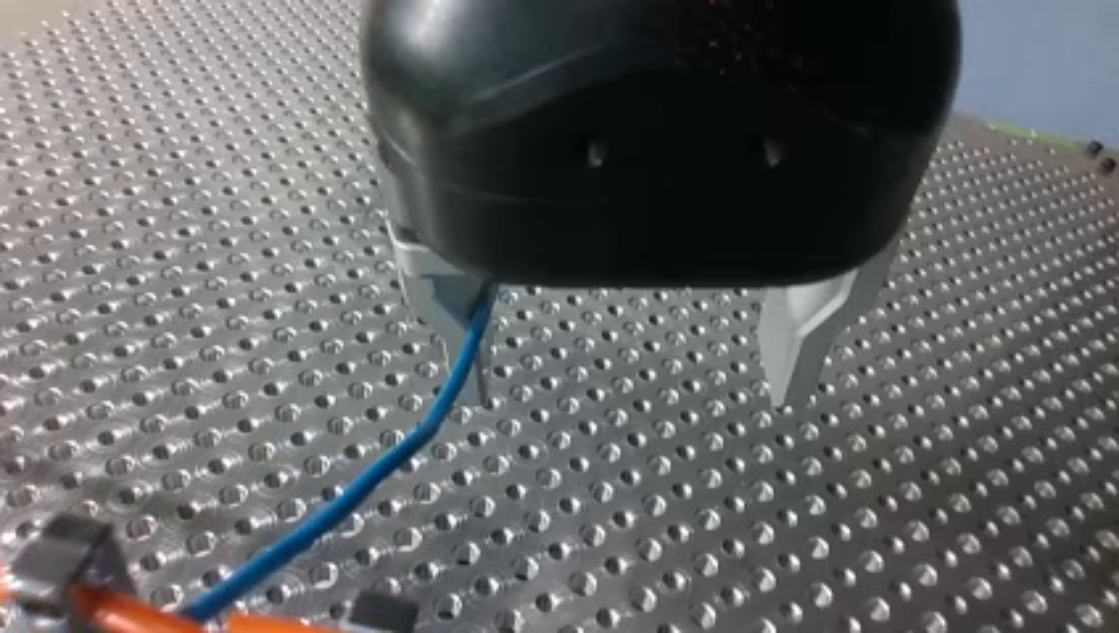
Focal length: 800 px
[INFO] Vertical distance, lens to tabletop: 9.0 inches
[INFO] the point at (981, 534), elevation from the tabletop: 0.0 inches
